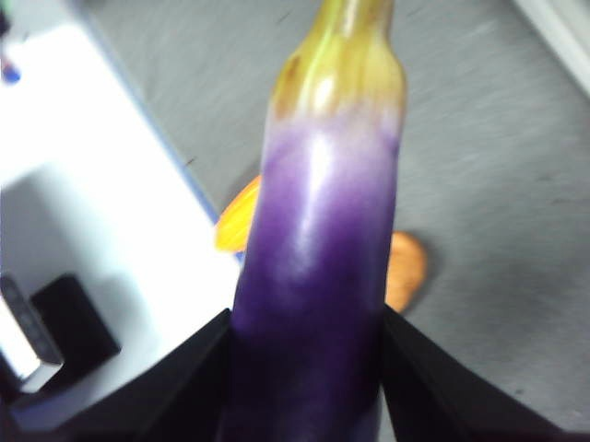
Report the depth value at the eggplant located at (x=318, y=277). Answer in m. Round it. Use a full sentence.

From the lens, the eggplant located at (x=318, y=277) is about 0.09 m away.

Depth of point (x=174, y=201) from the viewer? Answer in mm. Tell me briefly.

Looking through the camera, point (x=174, y=201) is about 380 mm away.

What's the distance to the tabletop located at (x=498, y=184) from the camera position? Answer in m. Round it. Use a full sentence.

In camera coordinates, the tabletop located at (x=498, y=184) has a depth of 0.37 m.

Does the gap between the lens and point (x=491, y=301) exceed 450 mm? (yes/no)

No

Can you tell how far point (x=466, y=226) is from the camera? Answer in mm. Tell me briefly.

Point (x=466, y=226) has a depth from the camera of 366 mm.

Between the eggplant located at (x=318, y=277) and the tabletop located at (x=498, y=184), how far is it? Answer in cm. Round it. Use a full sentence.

A string stretched from the tabletop located at (x=498, y=184) to the eggplant located at (x=318, y=277) would measure 33 cm.

